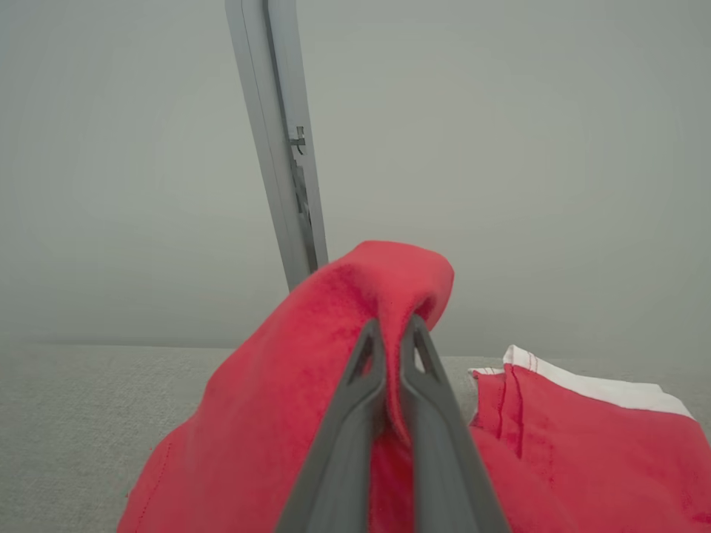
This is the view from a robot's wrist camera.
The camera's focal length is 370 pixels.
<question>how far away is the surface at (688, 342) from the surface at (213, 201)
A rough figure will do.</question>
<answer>71 cm</answer>
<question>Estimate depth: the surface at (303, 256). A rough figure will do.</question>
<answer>55 cm</answer>
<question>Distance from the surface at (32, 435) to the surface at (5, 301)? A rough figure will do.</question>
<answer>60 cm</answer>
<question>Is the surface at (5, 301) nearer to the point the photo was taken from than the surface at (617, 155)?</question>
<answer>no</answer>
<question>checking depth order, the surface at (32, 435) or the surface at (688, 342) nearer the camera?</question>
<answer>the surface at (32, 435)</answer>
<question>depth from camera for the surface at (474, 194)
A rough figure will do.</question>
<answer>46 cm</answer>
